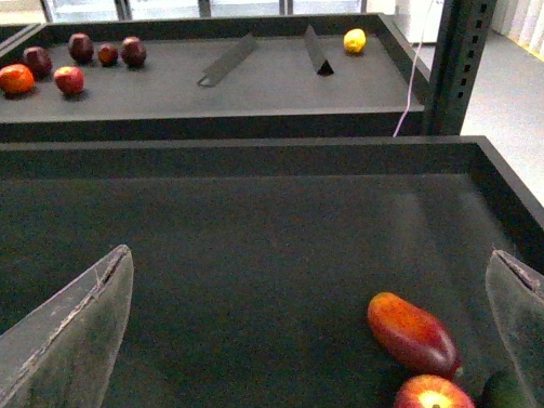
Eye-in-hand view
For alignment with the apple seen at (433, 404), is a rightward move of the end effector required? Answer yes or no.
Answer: yes
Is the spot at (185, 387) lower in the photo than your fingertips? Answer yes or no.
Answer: yes
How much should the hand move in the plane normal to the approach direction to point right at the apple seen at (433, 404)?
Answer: right: 14.0 centimetres, then down: 31.9 centimetres
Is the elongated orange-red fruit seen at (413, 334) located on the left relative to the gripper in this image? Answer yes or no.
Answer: no
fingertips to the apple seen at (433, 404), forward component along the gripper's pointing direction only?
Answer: approximately 15.8 centimetres
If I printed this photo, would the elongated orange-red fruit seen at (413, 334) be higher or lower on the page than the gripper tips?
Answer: lower
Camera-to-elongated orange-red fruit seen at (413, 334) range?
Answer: approximately 47.2 centimetres
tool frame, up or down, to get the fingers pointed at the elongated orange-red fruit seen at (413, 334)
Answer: down
